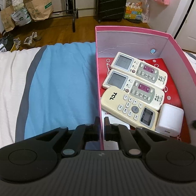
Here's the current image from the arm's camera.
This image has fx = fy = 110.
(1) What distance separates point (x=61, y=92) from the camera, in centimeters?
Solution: 25.5 cm
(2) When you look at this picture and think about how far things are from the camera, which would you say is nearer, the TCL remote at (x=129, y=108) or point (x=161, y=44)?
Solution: the TCL remote at (x=129, y=108)
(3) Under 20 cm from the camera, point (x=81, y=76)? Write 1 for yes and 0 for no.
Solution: 0
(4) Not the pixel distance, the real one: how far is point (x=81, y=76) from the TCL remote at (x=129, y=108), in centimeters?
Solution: 14.2 cm
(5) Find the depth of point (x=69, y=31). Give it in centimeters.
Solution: 104.6 cm
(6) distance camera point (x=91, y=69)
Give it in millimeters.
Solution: 287 mm
